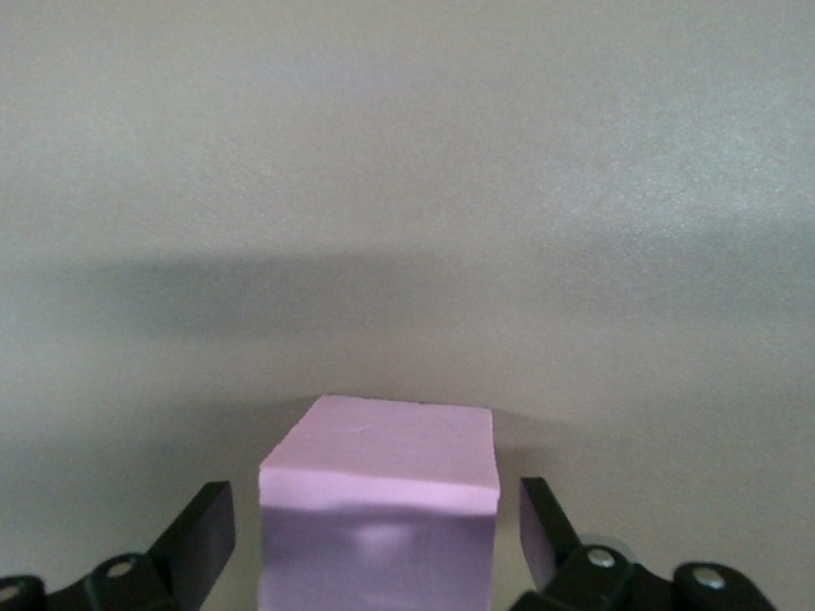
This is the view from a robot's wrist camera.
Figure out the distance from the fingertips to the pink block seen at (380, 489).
0.042 m

